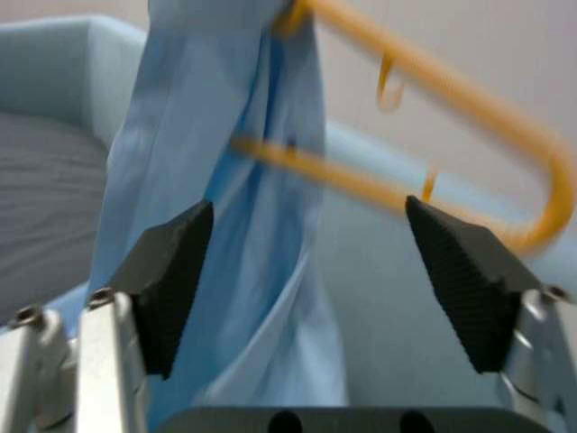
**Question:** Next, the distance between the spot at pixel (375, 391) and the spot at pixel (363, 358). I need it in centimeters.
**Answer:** ~5.1 centimeters

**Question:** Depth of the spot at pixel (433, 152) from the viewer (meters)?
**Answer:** I'd say 0.618 meters.

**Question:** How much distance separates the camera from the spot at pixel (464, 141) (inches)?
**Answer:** The depth is 22.9 inches.

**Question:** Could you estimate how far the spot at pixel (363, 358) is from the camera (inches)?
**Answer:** Looks like 23.9 inches.

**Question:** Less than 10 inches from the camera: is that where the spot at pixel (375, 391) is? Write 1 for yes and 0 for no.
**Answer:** 0

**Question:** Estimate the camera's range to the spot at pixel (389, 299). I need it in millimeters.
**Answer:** Roughly 570 millimeters from the viewpoint.

